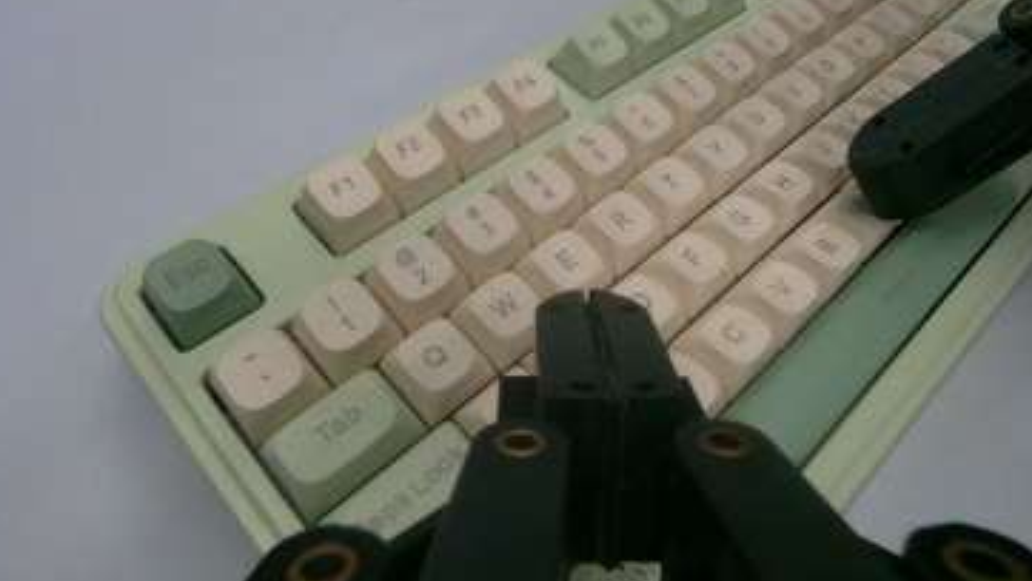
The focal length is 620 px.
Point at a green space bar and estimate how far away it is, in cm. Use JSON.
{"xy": [796, 400], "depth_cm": 13.0}
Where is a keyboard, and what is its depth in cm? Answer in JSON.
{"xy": [625, 169], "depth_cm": 15.9}
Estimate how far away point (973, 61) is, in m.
0.143
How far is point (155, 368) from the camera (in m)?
0.127
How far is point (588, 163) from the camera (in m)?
0.155
